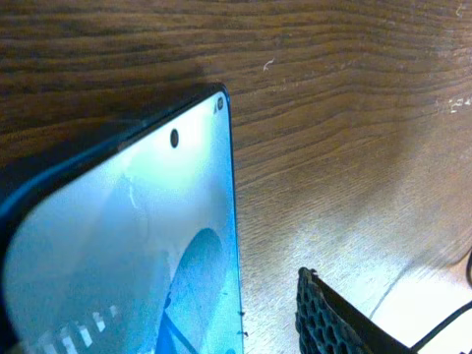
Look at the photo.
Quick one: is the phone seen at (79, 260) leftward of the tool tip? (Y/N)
Y
